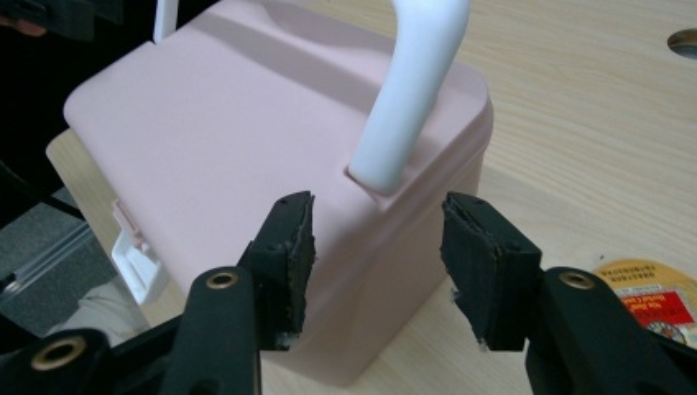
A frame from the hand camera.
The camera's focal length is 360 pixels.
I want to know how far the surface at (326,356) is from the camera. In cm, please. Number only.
17.4
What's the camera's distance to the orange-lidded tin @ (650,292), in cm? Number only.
20.5
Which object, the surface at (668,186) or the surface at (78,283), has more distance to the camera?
surface at (78,283)
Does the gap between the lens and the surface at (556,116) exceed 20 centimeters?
yes
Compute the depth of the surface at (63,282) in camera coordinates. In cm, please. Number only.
110.0
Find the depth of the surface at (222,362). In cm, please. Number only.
5.0
